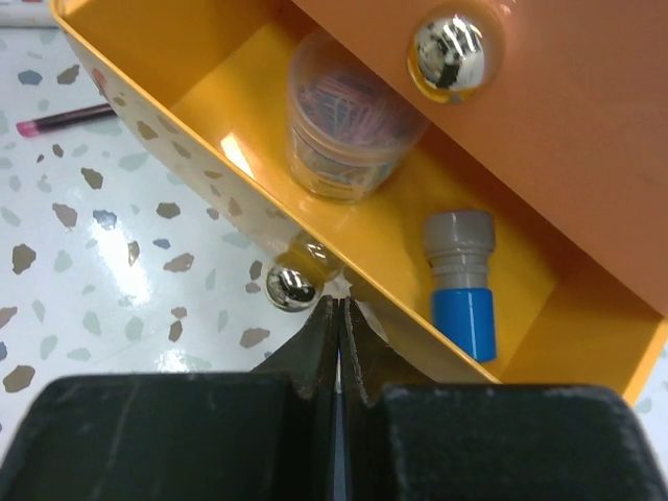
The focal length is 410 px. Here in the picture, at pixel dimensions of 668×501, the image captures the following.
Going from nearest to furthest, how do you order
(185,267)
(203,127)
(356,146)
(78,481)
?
(78,481) < (356,146) < (203,127) < (185,267)

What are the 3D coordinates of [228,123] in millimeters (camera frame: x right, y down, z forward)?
(-54, -64, 195)

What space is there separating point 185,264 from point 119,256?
0.145ft

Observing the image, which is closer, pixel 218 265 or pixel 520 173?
pixel 520 173

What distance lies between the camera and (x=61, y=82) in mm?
296

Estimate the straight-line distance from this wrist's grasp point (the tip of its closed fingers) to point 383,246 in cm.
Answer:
5.9

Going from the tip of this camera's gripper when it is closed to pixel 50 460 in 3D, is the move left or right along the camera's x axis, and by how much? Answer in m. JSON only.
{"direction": "left", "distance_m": 0.020}

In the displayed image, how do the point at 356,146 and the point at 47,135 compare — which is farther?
the point at 47,135

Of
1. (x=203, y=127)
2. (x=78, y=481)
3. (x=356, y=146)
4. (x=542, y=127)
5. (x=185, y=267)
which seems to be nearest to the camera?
(x=78, y=481)

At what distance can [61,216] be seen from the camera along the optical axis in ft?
0.912

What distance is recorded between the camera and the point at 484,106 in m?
0.116

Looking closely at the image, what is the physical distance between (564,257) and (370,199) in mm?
105

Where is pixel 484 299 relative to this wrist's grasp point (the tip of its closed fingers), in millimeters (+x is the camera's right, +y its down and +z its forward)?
(63, 0, 27)

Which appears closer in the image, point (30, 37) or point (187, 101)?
point (187, 101)

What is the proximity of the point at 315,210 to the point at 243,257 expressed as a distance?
0.112 m

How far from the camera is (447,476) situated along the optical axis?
29 millimetres

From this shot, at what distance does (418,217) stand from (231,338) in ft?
0.505

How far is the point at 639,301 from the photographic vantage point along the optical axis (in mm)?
149

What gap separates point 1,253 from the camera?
269 mm

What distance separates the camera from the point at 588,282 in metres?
0.186

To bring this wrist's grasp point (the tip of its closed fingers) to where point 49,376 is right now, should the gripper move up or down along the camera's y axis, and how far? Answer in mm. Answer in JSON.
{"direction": "down", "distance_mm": 58}

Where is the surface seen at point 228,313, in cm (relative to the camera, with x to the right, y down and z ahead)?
(-7.8, 3.9, 28.1)

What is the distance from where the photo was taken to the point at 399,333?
15.9 centimetres

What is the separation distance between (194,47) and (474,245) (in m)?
0.150

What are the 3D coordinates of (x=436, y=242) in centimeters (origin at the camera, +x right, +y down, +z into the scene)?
(4.2, -0.6, 18.5)

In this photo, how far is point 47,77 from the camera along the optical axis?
295 millimetres

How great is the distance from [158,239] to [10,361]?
4.59 inches
